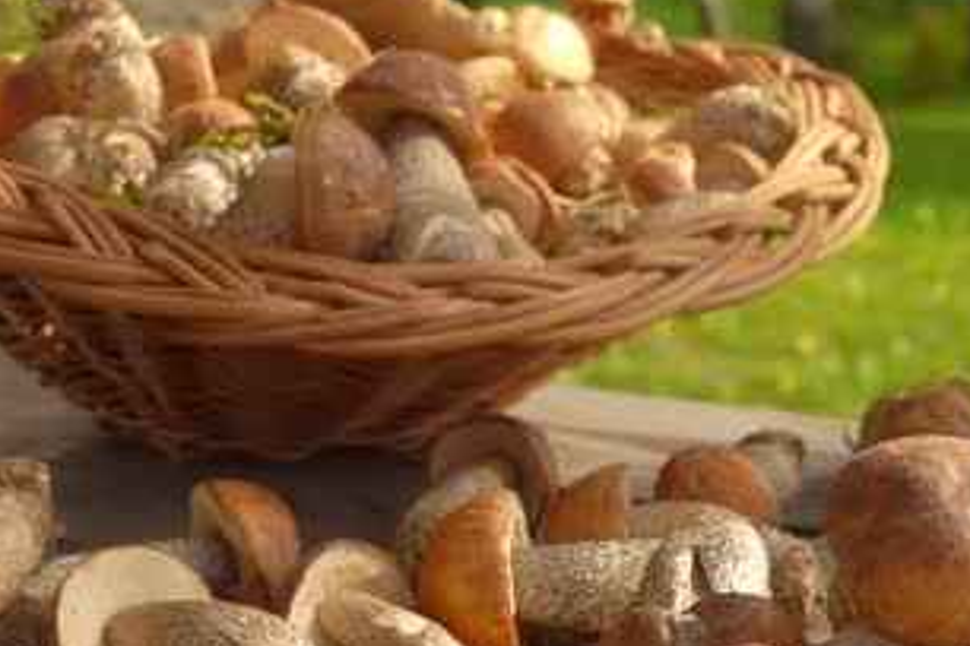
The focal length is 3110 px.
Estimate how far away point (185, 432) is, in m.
1.151
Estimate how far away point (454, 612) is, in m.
0.935
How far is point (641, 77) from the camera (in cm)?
135.1
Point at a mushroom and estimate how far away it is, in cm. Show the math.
Pixel: (572, 574)
Edges: (416, 584), (765, 562)
Size in pixels = √((765 - 416)² + (584 - 562)²) = 350 px
Actual size ≈ 10.5 cm
Distance = focal length × actual size / size in pixels = 3110 × 10.5 / 350 = 93.3 cm
